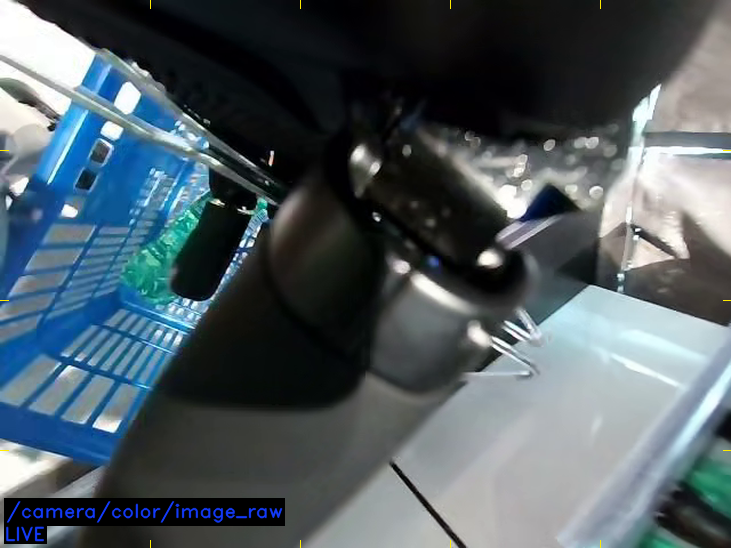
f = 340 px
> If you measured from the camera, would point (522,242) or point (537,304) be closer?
point (522,242)
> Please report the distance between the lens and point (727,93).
709 millimetres
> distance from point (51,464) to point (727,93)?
1431 millimetres
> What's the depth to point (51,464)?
480 millimetres
